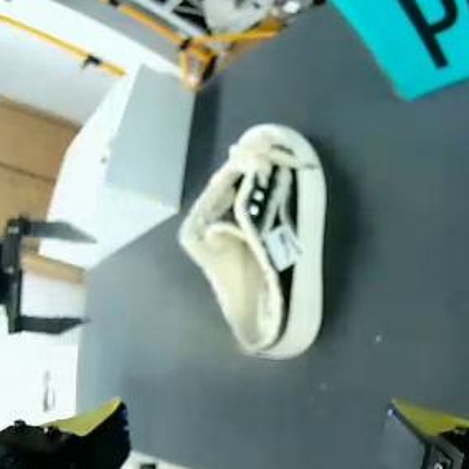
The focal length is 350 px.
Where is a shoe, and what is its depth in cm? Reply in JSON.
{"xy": [251, 232], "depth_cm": 28.5}
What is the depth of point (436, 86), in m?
0.28
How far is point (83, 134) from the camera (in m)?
0.70
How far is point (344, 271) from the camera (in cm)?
31.9
